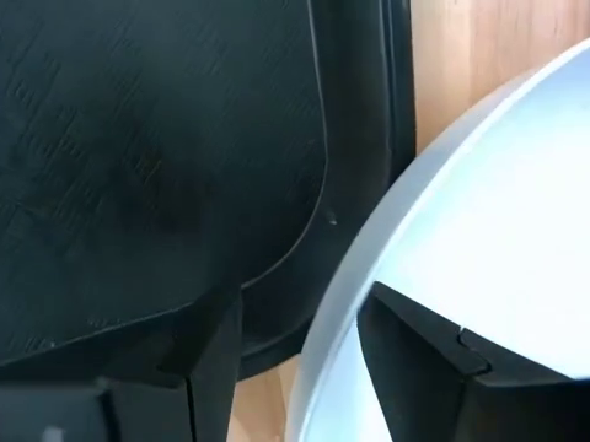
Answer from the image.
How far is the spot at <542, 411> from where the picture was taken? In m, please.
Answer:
0.046 m.
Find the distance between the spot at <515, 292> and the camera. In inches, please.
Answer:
6.9 in.
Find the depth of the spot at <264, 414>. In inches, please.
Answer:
6.2 in.
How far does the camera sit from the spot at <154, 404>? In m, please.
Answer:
0.042 m.
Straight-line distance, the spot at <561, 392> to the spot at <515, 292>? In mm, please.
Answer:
146 mm.
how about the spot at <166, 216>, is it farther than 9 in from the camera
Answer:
No.
